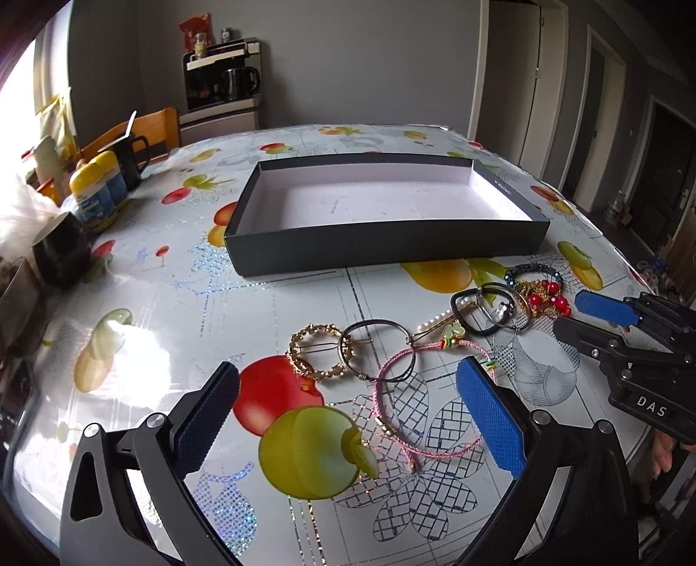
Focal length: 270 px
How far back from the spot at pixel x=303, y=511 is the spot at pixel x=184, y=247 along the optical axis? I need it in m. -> 0.144 m
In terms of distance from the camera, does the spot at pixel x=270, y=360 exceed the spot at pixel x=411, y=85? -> no
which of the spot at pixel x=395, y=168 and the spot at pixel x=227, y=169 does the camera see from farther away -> the spot at pixel x=227, y=169
